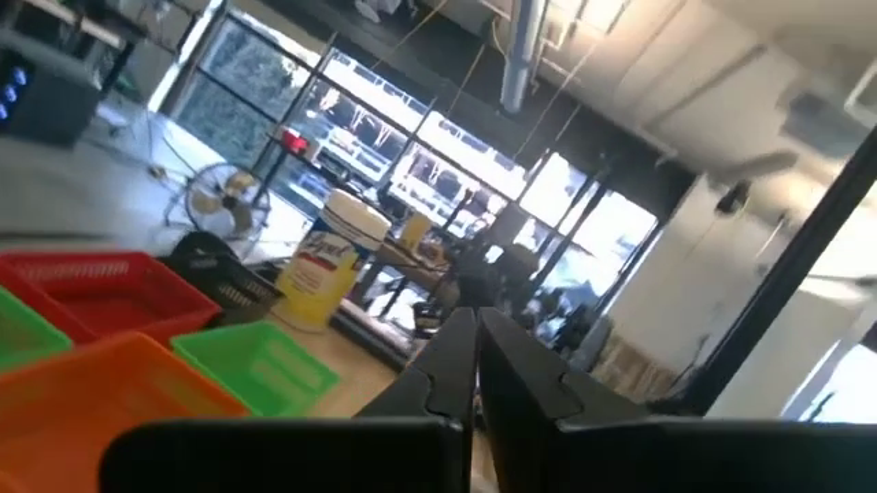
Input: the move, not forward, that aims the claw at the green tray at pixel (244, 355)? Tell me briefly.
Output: Roughly 22.6 centimetres to the left and 21.6 centimetres down.
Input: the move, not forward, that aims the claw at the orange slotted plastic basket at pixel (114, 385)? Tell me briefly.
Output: Roughly 26.2 centimetres to the left and 15.7 centimetres down.
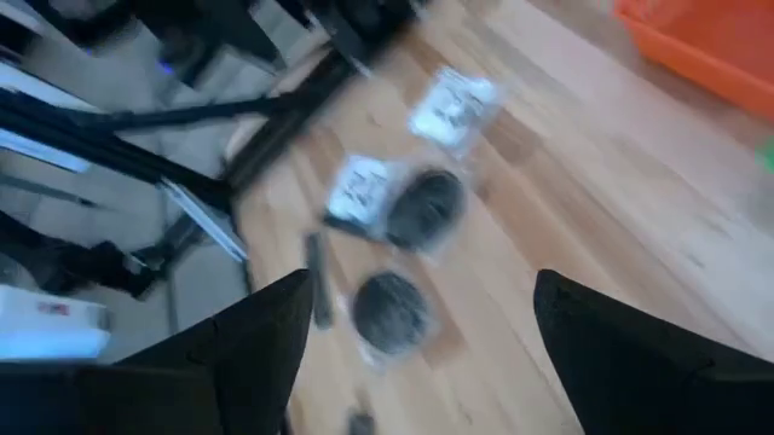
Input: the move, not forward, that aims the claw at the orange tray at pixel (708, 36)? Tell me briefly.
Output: Roughly 25.2 centimetres to the right and 8.3 centimetres up.
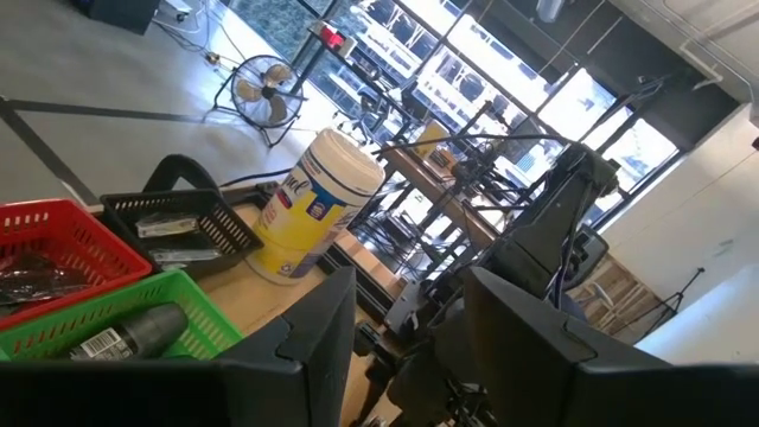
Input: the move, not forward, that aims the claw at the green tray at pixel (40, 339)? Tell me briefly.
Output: Roughly 25.0 centimetres to the left and 11.7 centimetres down.
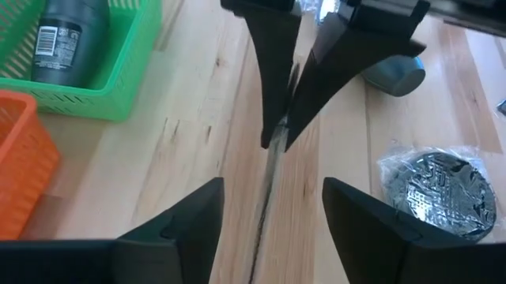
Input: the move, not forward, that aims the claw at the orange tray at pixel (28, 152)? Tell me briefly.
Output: Roughly 14.3 centimetres to the left and 0.0 centimetres up.
